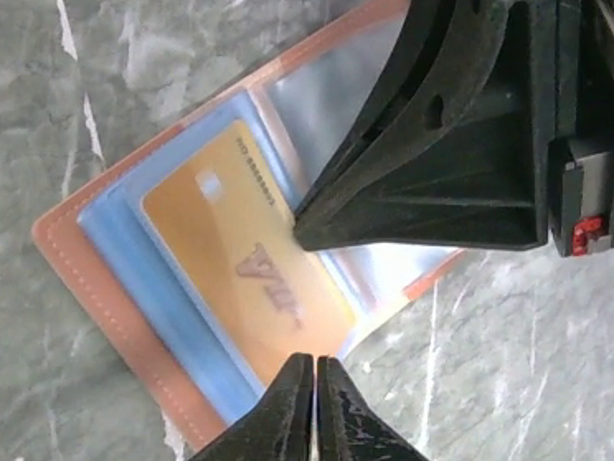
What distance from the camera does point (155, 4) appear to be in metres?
0.20

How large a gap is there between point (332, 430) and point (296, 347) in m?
0.12

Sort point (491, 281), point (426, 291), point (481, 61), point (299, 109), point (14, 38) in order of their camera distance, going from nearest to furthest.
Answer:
point (481, 61)
point (14, 38)
point (299, 109)
point (426, 291)
point (491, 281)

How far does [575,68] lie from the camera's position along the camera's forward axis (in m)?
0.14

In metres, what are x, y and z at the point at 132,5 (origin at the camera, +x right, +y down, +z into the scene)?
(-0.052, -0.066, 0.199)

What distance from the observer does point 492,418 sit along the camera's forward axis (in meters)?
0.30

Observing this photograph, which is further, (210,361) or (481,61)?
(210,361)

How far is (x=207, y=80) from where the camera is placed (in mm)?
213

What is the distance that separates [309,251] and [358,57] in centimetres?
8.0

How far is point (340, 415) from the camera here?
0.10 meters

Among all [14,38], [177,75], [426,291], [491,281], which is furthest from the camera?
[491,281]

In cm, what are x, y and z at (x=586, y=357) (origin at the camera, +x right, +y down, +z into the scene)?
(15.6, 7.1, 35.0)

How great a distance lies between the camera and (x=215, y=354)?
7.80 inches

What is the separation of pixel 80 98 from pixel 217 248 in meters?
0.06

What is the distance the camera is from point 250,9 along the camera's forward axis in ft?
0.74

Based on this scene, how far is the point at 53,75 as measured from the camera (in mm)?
184

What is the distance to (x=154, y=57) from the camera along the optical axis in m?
0.20

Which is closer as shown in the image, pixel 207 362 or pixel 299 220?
pixel 207 362

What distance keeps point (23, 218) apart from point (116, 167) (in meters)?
0.03

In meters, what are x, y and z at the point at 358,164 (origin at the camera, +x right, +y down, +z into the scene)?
(0.015, -0.019, 0.191)

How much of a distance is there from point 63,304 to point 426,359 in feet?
0.50

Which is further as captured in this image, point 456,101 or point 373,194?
point 373,194

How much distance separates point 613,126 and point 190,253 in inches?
4.61
